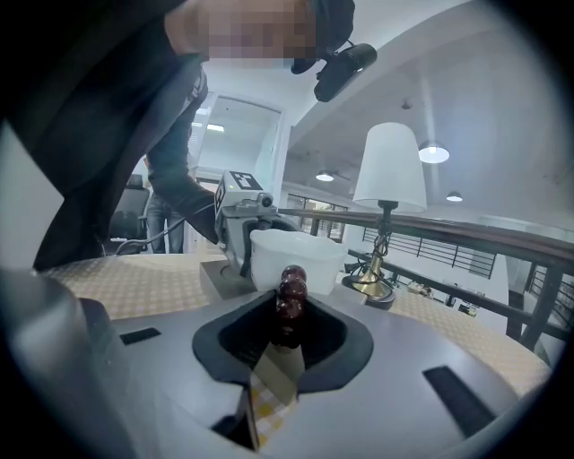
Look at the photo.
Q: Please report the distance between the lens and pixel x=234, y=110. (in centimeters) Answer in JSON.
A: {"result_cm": 130.5}
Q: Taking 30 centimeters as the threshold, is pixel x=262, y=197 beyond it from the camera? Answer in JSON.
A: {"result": false}
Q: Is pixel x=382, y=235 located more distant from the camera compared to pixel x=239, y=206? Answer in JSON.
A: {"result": true}
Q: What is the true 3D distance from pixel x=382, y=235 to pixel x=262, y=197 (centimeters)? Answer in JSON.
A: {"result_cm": 27.7}
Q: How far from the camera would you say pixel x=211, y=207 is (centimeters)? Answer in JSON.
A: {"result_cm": 26.2}
